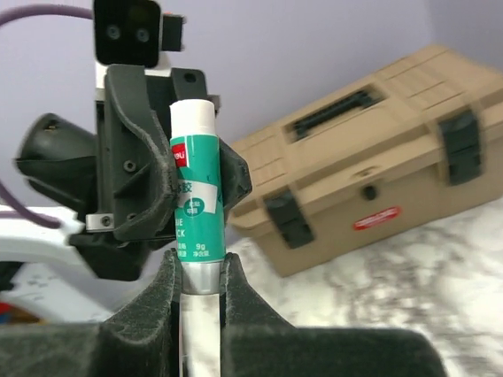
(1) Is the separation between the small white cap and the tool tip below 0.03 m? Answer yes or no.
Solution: no
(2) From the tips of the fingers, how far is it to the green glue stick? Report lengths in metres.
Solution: About 0.029 m from the green glue stick.
